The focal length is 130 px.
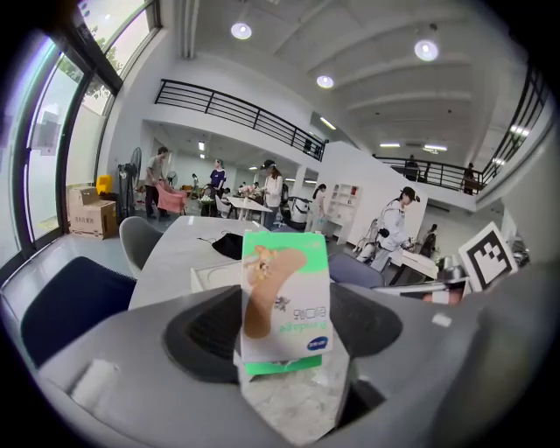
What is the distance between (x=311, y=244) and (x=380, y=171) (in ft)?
14.185

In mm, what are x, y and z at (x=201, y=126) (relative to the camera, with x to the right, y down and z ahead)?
(-2079, -2527, 2644)

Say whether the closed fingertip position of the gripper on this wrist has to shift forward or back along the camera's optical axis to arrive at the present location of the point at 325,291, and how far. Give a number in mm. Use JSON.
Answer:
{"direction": "back", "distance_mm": 20}

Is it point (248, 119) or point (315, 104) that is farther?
point (315, 104)

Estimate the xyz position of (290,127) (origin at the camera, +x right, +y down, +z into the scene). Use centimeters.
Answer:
(30.7, -330.0, 391.4)

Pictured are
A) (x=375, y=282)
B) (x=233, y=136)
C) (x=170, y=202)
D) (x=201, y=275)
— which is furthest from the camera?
(x=233, y=136)

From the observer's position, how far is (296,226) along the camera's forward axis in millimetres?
4056

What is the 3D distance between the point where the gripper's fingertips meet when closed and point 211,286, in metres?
0.230

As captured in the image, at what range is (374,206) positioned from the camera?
324.1 cm

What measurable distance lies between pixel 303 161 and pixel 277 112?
188.7 centimetres

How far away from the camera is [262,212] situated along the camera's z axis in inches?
79.32

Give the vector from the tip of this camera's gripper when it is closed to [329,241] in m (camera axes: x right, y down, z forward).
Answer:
(1.402, 0.465, 3.661)

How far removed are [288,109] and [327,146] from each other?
2018 millimetres

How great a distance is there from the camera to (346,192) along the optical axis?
153.96 inches

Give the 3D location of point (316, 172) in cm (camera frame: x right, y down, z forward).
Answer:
(136.9, -203.2, 497.4)

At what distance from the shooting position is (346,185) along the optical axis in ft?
12.746

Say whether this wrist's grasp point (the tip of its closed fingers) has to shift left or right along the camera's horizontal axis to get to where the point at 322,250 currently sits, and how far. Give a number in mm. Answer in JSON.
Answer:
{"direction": "right", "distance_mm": 24}

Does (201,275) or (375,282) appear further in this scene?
(375,282)

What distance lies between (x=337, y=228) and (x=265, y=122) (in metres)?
3.944

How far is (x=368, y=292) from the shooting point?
6.3cm

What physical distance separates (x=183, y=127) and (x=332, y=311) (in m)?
4.401

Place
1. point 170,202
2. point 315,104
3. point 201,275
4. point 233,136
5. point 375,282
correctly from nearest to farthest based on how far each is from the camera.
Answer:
point 201,275
point 375,282
point 170,202
point 233,136
point 315,104

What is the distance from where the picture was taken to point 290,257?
0.098 meters

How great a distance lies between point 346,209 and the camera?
12.772 feet

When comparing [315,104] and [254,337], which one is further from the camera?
[315,104]

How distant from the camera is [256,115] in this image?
3262mm

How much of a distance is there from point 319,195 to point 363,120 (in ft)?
11.896
